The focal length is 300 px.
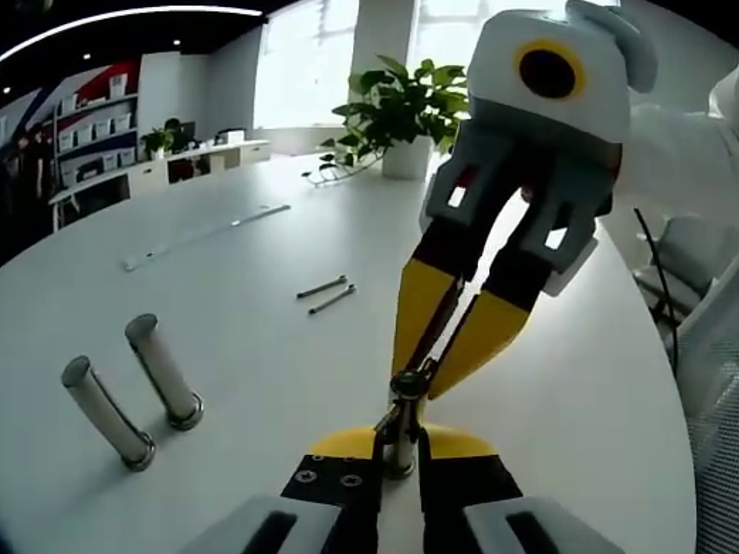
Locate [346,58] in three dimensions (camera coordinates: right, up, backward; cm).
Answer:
(-29.0, 230.5, -255.5)

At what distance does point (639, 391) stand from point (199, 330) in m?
0.352

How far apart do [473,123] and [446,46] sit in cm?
269.4

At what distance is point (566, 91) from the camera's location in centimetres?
8.2

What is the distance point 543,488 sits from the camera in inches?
4.13

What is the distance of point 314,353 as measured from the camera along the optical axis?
0.638 ft

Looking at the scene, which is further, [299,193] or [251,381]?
[299,193]

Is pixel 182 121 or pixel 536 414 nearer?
pixel 536 414

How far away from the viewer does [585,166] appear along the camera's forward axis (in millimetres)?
106

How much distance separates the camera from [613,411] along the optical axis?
0.462 ft

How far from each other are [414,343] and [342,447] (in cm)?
4.5

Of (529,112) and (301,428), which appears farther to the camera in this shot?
(301,428)

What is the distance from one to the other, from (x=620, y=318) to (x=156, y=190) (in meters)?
1.079

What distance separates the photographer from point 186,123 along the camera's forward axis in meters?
2.882

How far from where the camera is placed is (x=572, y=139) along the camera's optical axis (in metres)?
0.101

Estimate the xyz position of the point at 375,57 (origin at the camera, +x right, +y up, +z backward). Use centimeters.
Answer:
(0.4, 206.4, -226.8)

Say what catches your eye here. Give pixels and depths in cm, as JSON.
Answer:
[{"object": "potted plant", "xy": [397, 108], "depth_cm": 68.0}, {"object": "spare cotter pins", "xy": [324, 286], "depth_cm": 26.6}]

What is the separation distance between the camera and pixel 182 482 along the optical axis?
0.332 ft
